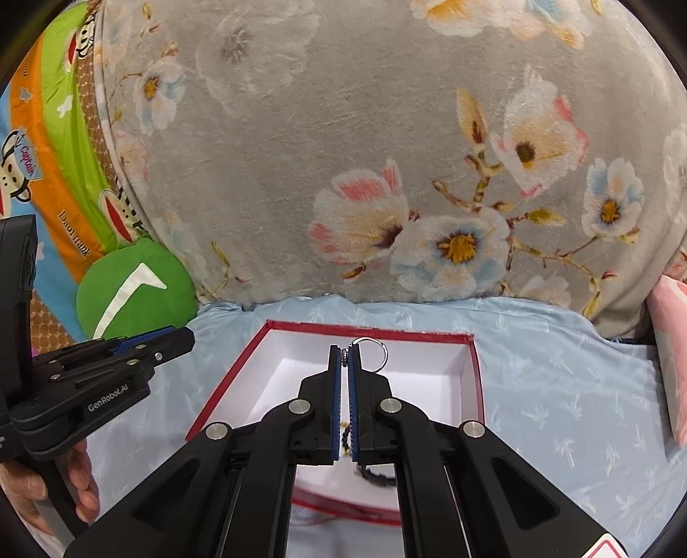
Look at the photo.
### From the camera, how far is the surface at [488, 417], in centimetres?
31.6 cm

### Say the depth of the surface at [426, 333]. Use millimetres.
363 mm

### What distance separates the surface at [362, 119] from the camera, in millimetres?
307 mm

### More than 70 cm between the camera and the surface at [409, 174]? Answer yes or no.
No

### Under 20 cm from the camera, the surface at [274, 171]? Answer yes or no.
No

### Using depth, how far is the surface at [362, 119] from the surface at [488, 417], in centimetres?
45.7 cm

